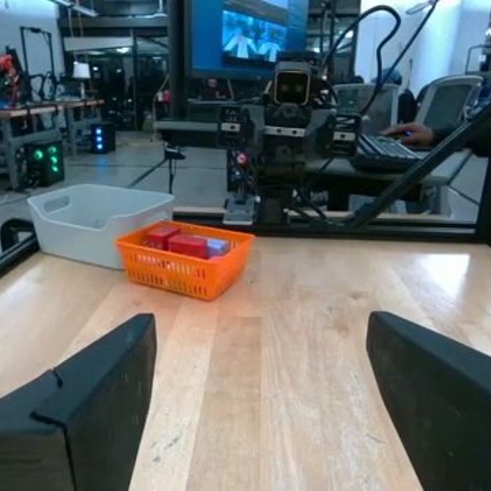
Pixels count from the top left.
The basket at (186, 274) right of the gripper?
Nope
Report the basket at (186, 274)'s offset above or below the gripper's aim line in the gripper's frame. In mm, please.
151 mm down
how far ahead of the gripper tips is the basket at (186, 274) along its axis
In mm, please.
386 mm
